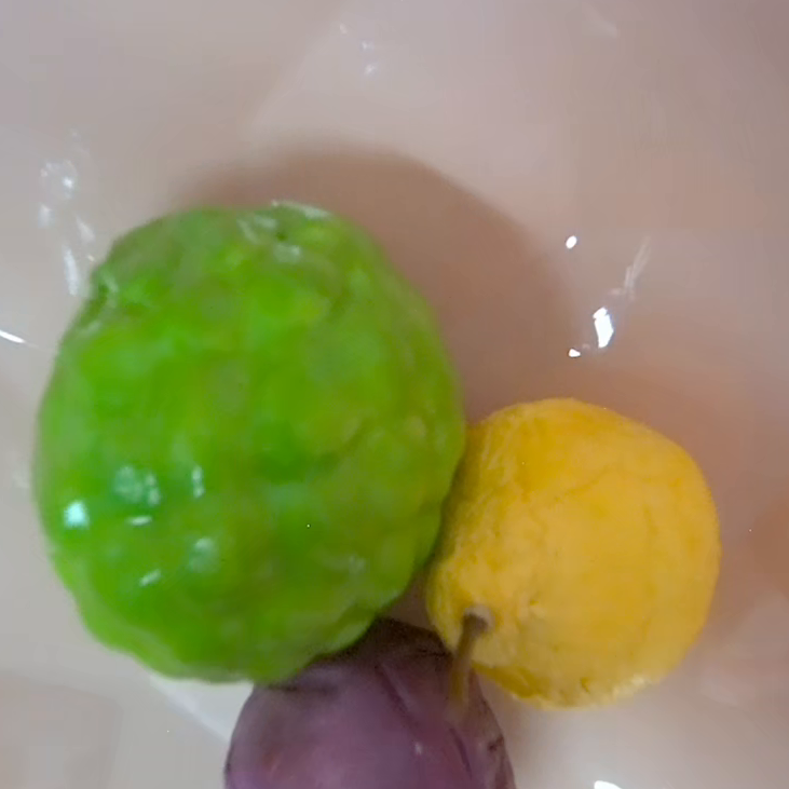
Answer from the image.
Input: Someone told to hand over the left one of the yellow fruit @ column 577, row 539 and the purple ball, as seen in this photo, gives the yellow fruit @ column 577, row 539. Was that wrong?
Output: yes
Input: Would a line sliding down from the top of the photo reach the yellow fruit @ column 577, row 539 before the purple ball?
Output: yes
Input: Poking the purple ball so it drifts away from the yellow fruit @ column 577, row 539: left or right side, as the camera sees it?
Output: right
